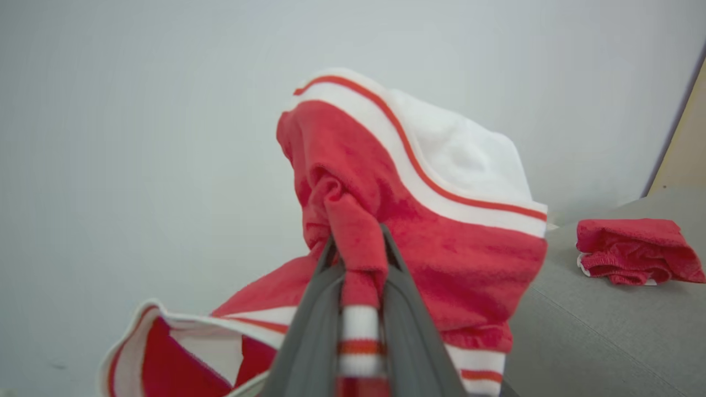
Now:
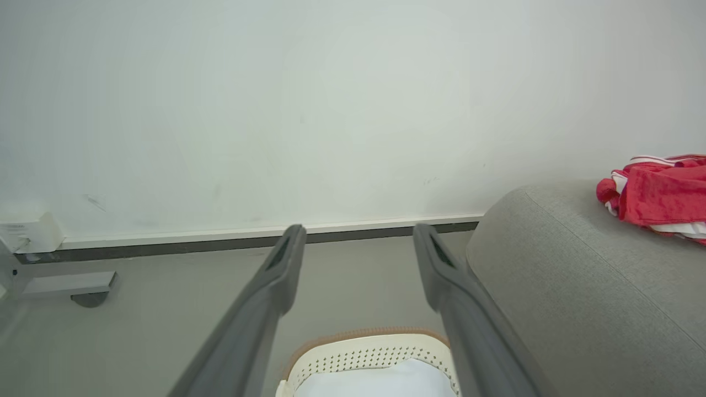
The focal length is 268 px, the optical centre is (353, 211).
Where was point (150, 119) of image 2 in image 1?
[119, 262]
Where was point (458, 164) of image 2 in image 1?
hidden
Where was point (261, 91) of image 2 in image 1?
[232, 213]
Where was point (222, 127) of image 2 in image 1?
[196, 254]
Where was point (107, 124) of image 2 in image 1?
[72, 276]
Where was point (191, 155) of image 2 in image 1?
[165, 286]
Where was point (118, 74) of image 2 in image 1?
[81, 227]
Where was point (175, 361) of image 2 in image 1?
out of view
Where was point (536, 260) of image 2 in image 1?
[530, 333]
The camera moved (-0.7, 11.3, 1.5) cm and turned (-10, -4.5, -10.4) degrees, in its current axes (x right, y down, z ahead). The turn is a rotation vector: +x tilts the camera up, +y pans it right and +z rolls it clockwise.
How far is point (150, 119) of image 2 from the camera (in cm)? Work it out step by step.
Match in image 1: (119, 262)
Lens distortion: too large to triangulate
Depth ≈ 52.4 cm
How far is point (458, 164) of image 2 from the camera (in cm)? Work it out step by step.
Match in image 1: hidden, so can't triangulate
Depth ≈ 78.1 cm
